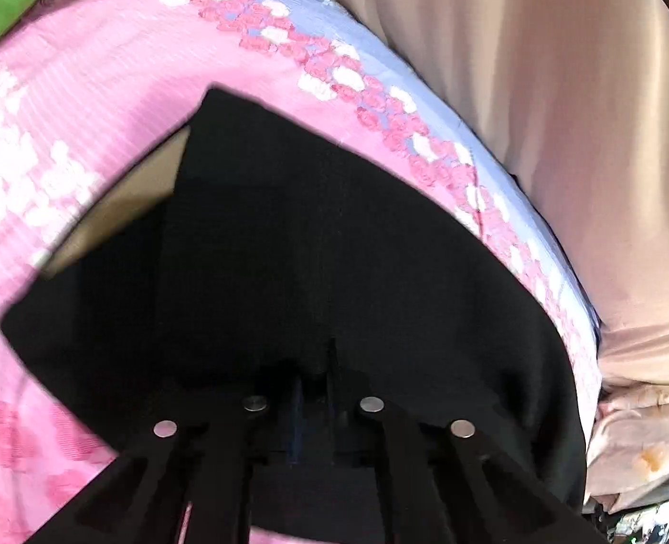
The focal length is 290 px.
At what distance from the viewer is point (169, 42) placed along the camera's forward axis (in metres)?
0.152

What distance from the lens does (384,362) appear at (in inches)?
6.18

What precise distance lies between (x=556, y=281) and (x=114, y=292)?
0.581 m

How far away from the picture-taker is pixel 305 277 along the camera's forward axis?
139 mm

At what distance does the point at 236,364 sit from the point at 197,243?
56 mm

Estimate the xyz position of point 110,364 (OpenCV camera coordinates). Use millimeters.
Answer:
(-93, 39, 93)

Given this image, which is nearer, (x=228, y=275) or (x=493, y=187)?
(x=228, y=275)

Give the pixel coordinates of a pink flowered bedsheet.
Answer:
[53, 160]

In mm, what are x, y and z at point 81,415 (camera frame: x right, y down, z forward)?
(-106, 62, 79)

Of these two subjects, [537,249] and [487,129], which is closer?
[487,129]

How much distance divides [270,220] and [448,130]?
30.2cm

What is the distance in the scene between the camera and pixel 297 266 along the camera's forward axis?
0.139 m

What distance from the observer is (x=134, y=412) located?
92mm

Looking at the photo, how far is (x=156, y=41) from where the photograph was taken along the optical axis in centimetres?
14.5

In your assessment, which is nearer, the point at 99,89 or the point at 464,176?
the point at 99,89

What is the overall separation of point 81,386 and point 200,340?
62 mm

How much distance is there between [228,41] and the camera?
0.600 ft

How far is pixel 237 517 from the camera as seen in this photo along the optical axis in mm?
39
